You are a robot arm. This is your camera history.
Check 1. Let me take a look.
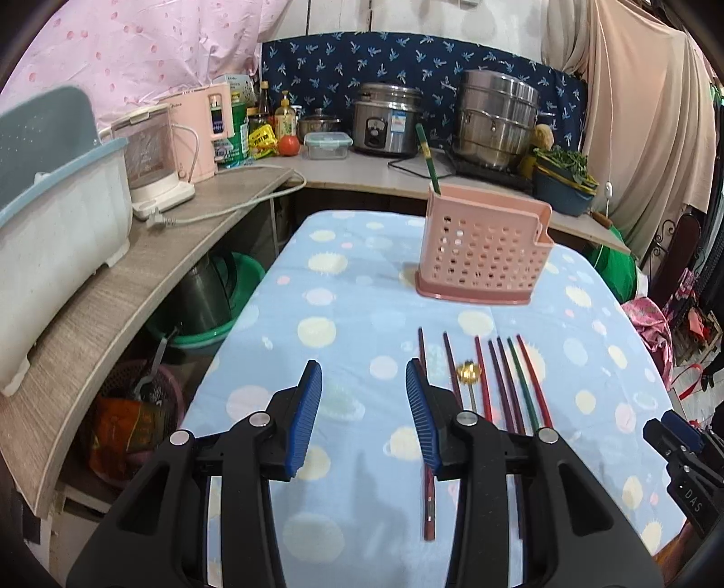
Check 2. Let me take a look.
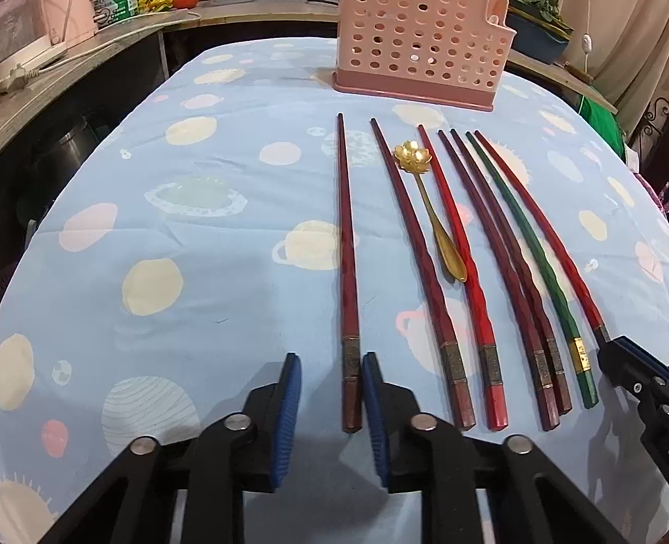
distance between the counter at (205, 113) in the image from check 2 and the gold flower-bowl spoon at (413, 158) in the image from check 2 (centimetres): 19
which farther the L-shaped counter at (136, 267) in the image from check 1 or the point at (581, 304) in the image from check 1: point at (581, 304) in the image from check 1
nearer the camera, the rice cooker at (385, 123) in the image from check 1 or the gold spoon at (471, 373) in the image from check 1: gold spoon
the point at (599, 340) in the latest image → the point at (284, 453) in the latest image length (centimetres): 18
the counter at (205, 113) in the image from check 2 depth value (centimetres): 25
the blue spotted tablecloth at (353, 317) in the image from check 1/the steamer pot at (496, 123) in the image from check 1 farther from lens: steamer pot
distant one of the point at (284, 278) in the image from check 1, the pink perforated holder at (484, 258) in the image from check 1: point at (284, 278) in the image from check 1
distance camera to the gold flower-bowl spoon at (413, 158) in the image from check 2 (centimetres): 21
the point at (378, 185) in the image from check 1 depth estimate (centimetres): 64
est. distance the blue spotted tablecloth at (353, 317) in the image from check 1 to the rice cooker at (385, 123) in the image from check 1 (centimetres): 72
